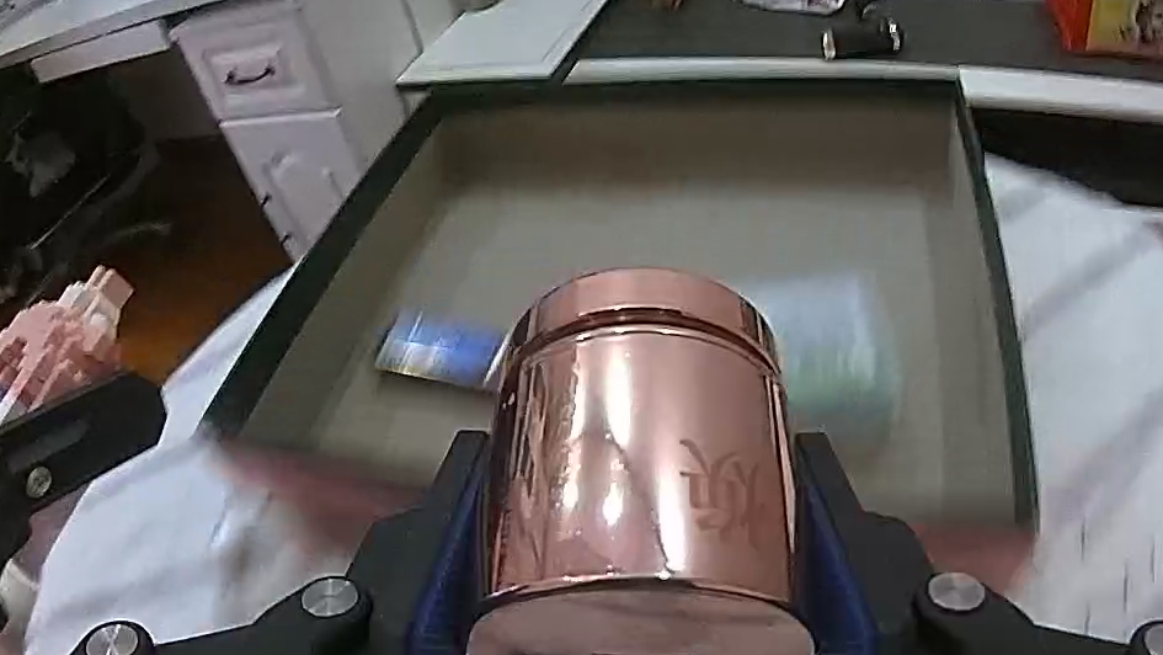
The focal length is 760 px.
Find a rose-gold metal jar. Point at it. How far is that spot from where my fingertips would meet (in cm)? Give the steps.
Where the fingertips would meet: pixel (641, 473), depth ~ 12.9 cm
Rose-gold metal jar: pixel (639, 489), depth ~ 9.0 cm
Forward = object depth - fingertip depth = 9.0 - 12.9 = -3.9 cm
Right of the fingertips ~ -0.1 cm
Down from the fingertips ~ -0.9 cm
Distance = sqrt(forward**2 + right**2 + down**2) = sqrt((-3.9)**2 + (-0.1)**2 + (-0.9)**2) = 4.0 cm
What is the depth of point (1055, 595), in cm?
20.2
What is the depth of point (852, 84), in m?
0.355
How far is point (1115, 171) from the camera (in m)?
0.981
